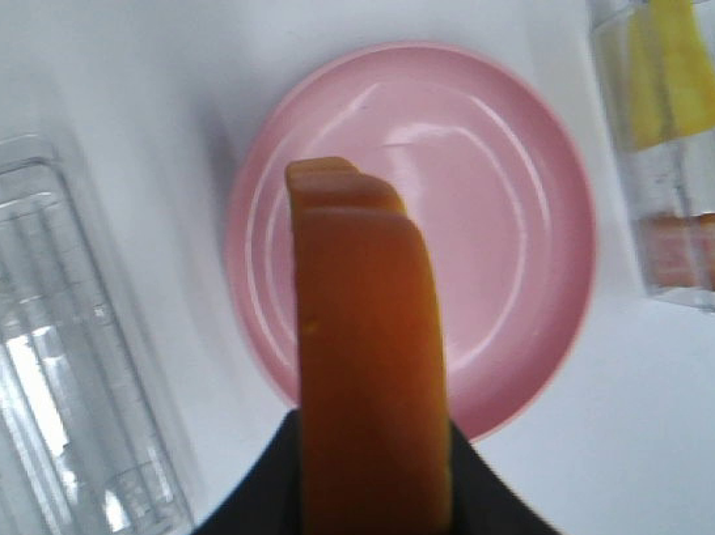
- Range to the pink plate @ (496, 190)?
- 368 millimeters
